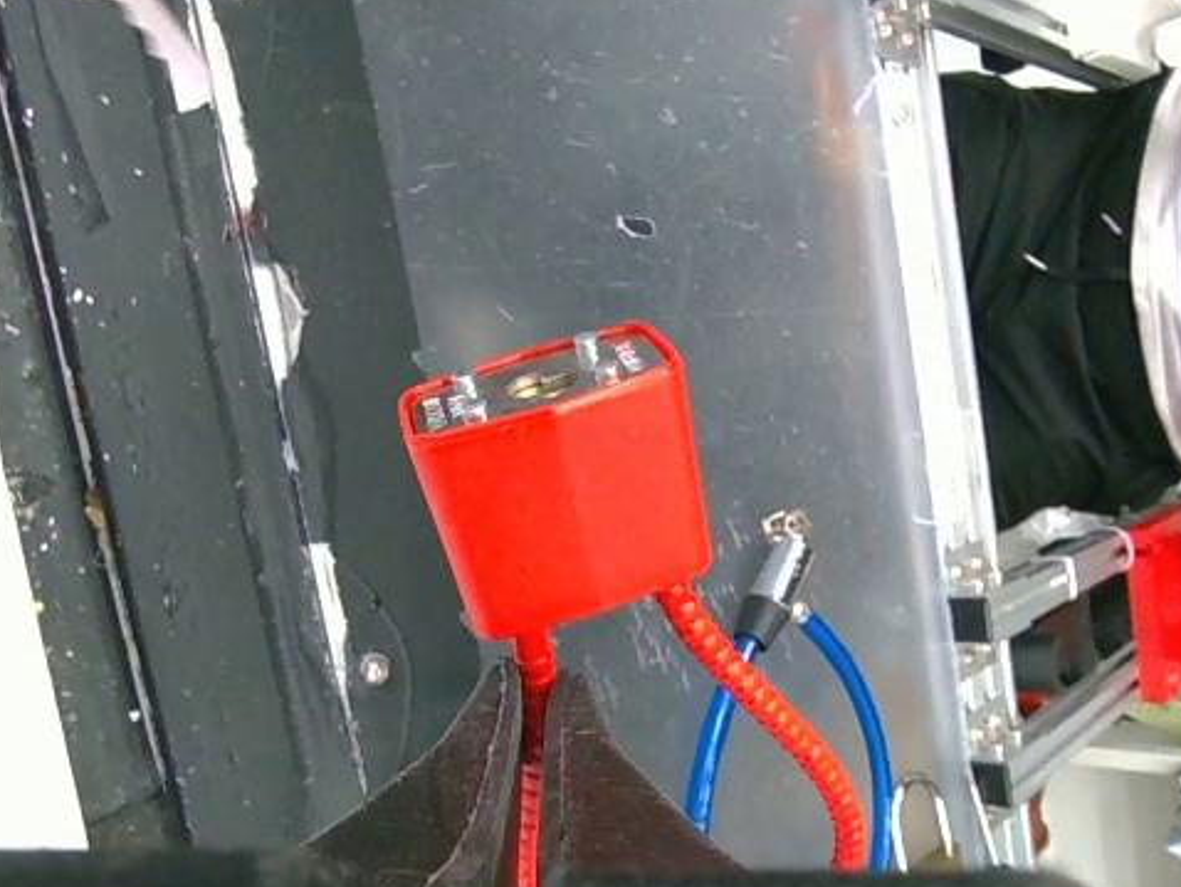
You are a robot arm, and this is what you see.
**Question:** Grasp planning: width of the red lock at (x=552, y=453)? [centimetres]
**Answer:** Something like 3.2 cm.

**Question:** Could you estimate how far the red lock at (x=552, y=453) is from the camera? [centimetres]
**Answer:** 11.1 cm, roughly.

